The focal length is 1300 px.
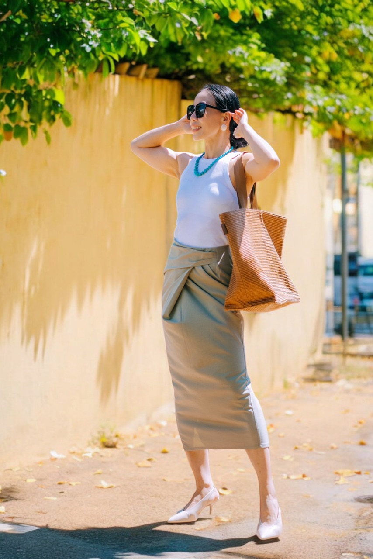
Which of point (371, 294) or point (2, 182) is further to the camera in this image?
point (371, 294)

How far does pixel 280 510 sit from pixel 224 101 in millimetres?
1988

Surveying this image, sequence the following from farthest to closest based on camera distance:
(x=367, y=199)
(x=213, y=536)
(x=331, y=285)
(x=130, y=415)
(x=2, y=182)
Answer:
(x=367, y=199) → (x=331, y=285) → (x=130, y=415) → (x=2, y=182) → (x=213, y=536)

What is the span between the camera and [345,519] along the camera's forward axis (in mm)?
6500

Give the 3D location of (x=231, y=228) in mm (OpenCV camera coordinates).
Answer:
(194, -221, 5628)

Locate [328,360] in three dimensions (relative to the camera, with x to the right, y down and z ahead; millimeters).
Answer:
(1775, 1020, 16231)

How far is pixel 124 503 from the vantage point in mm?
7023

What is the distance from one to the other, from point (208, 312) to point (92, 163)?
3.47 meters

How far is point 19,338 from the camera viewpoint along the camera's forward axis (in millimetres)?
8142

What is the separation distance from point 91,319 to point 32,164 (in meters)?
1.43

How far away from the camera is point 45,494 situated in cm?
727

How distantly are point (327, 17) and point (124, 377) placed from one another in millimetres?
3528

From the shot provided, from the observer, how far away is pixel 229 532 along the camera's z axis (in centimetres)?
613

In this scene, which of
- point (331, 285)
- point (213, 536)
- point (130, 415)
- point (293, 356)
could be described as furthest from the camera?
point (331, 285)

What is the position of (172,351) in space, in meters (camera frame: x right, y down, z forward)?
(-0.07, 0.34, 6.17)

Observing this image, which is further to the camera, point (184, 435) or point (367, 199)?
point (367, 199)

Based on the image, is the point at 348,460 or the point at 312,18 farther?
the point at 312,18

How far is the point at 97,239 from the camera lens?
30.5 ft

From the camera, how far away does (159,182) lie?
1050 centimetres

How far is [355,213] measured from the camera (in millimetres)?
43731

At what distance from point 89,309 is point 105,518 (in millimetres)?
2840

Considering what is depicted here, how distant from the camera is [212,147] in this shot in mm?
6250

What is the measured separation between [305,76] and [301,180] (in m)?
3.10
